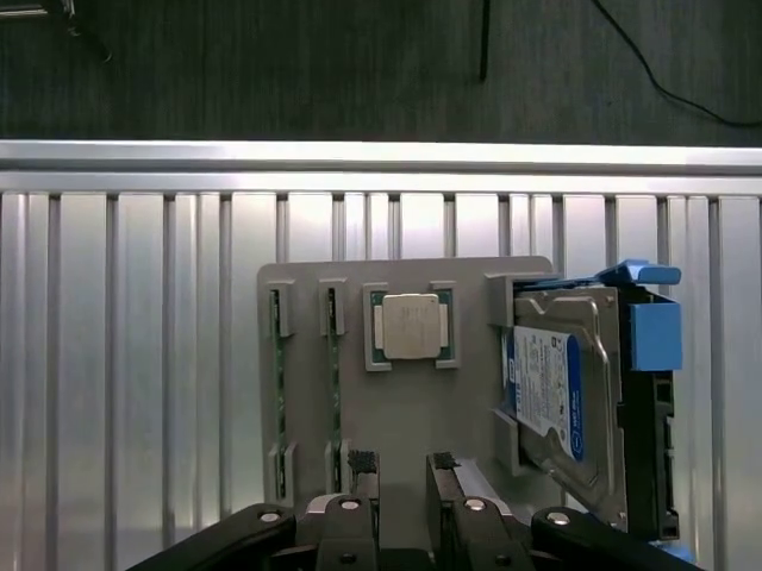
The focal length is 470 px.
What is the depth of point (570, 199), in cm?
34.2
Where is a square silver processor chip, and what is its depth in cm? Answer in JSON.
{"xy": [411, 314], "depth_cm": 31.3}
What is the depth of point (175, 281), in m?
0.33
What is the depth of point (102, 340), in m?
0.32
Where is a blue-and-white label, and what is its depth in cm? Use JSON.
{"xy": [543, 374], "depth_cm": 25.4}
